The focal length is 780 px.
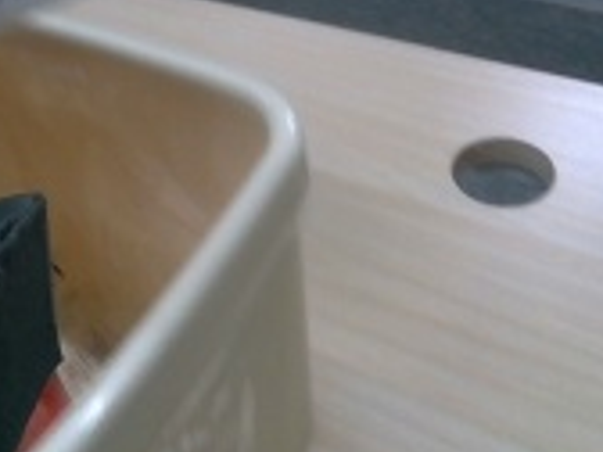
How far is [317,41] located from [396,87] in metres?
0.069

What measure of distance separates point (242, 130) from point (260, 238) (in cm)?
4.4

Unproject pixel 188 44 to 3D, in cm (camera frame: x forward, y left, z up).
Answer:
(49.3, 7.3, 11.7)

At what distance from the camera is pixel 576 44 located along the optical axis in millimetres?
1508

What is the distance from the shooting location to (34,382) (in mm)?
85

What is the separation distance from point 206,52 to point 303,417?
277 mm

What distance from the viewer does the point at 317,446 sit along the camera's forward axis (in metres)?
0.303

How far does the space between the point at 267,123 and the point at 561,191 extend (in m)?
0.220

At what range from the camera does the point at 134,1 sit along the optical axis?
1.755 ft

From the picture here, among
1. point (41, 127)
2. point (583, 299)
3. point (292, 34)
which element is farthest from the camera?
point (292, 34)

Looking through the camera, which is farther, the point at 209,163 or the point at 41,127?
the point at 41,127

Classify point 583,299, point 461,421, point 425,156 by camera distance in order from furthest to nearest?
point 425,156 > point 583,299 > point 461,421

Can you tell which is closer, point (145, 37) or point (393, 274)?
point (393, 274)

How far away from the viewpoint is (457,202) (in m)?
0.384

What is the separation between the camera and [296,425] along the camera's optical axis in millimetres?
278

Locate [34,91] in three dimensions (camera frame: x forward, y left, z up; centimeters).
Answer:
(26.6, 9.3, 4.7)

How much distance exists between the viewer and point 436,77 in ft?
1.473

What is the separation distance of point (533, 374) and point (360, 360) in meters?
0.068

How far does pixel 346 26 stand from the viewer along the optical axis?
1.614m

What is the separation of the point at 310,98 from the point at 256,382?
0.817 ft

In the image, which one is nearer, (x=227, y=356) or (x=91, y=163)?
(x=227, y=356)

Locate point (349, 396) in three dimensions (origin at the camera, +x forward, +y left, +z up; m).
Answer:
(0.317, -0.019, -0.067)

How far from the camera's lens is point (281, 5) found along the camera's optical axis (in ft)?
5.539
